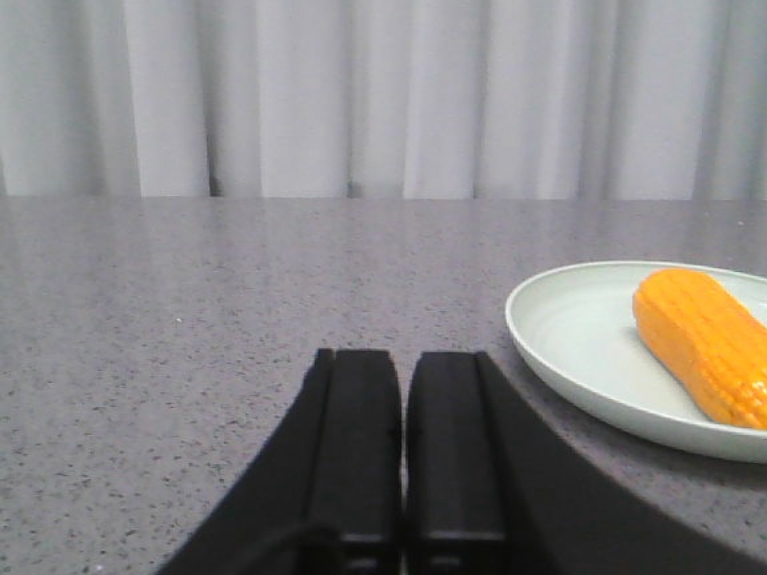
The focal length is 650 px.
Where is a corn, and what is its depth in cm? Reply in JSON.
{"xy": [742, 375], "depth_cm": 28.4}
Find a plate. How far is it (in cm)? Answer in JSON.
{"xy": [570, 318], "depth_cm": 39.8}
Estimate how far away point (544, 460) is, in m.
0.079
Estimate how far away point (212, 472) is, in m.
0.267
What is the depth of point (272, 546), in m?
0.066
